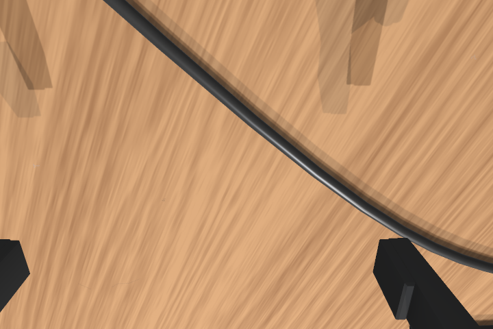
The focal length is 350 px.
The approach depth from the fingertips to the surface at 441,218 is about 41 millimetres.
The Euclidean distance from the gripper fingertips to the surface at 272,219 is 48 millimetres.
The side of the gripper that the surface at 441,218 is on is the right.
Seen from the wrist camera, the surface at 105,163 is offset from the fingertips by 36 millimetres left.
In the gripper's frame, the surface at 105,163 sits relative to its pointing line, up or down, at 8 millimetres up.
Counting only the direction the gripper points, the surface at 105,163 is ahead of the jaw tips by 38 millimetres.
